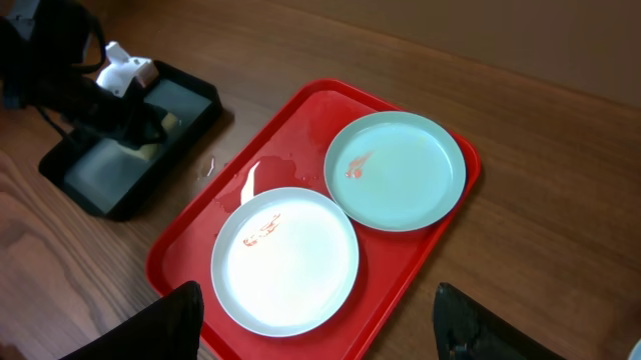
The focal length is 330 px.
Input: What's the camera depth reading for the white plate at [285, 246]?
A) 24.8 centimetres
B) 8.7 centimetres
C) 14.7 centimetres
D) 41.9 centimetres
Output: D) 41.9 centimetres
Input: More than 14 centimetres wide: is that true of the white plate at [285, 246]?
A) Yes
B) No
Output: A) Yes
